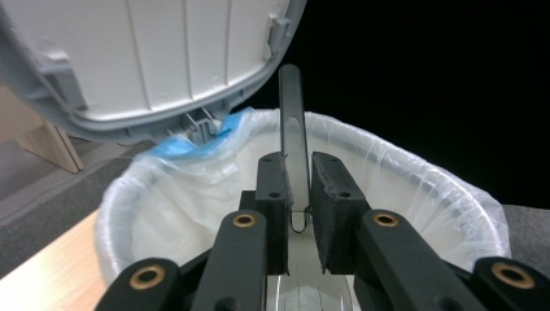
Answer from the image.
the point at column 279, row 172 camera depth (centimeters) = 9.1
the point at column 44, row 30 z distance from camera (centimeters) = 13.1
the point at column 113, row 219 observed depth (centimeters) = 16.1
farther from lens, the point at column 191, row 289 or the point at column 210, row 69 = point at column 210, row 69
